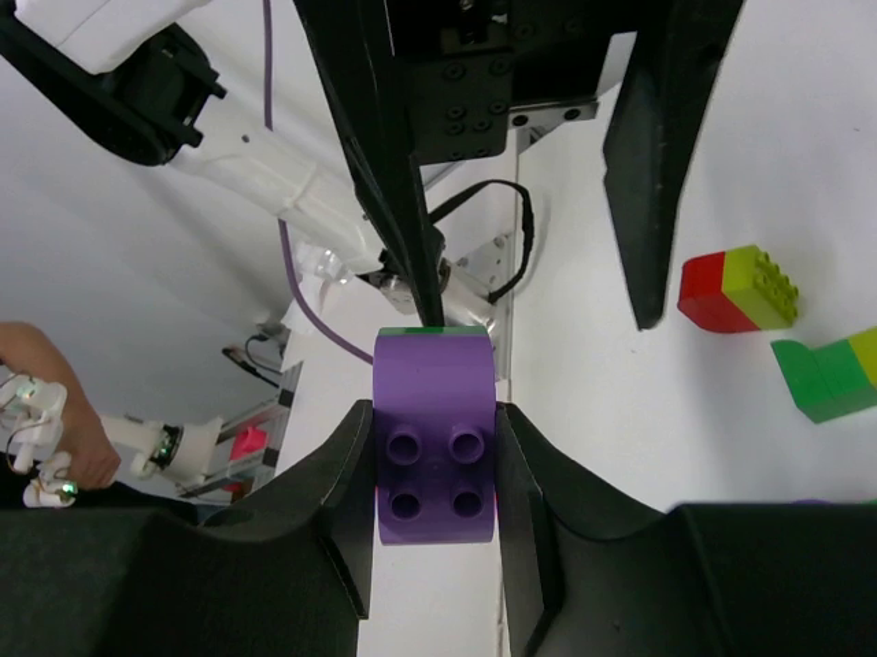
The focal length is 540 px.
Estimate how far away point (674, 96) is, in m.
0.150
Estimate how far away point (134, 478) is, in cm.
109.6
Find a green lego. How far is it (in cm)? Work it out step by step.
Pixel: (757, 286)
Edge pixels: (740, 307), (779, 268)
Size in pixels = sqrt((779 - 740)**2 + (307 - 268)**2) = 55 px
Actual size ~ 3.4 cm
Depth = focal length * actual size / size in pixels = 540 * 3.4 / 55 = 33.4 cm
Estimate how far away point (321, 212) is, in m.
0.477
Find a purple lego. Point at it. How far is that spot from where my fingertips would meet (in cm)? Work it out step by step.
Where the fingertips would meet: pixel (438, 413), depth ~ 14.9 cm
Purple lego: pixel (433, 372), depth ~ 14.0 cm
Ahead = object depth - fingertip depth = 14.0 - 14.9 = -0.9 cm
Right of the fingertips ~ -0.1 cm
Down from the fingertips ~ -1.2 cm
Distance = sqrt(ahead**2 + right**2 + down**2) = sqrt((-0.9)**2 + (-0.1)**2 + (-1.2)**2) = 1.5 cm
